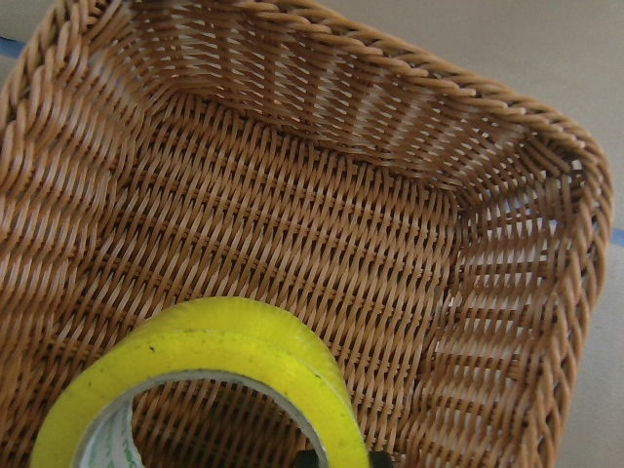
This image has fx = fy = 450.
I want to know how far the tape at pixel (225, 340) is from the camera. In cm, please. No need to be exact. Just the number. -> 15
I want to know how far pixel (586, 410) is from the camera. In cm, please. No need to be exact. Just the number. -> 27
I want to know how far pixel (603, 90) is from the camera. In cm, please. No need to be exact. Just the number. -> 31
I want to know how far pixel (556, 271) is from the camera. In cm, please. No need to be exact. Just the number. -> 20
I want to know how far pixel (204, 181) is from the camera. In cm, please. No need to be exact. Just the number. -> 24
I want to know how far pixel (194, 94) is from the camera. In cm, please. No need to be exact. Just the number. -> 24
